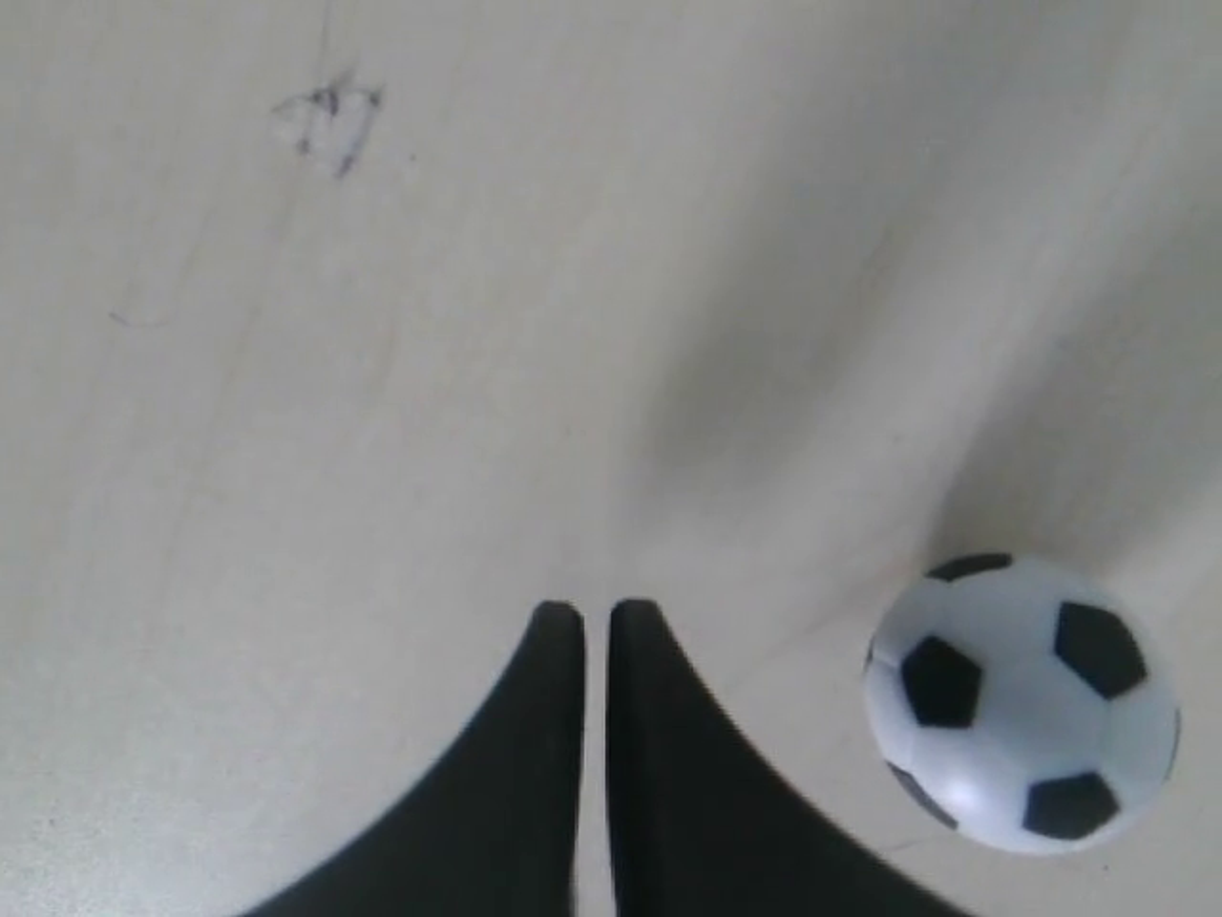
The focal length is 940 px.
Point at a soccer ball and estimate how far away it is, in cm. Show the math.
Location: (1024, 715)
Edges: (920, 804), (1117, 607)
Apparent span = √((1117 - 920)² + (804 - 607)²) = 279 px
Actual span ≈ 3.2 cm
Depth = focal length × actual span / apparent span = 940 × 3.2 / 279 = 10.8 cm
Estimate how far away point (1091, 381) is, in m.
0.12
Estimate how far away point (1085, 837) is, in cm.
10.5
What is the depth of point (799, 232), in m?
0.12
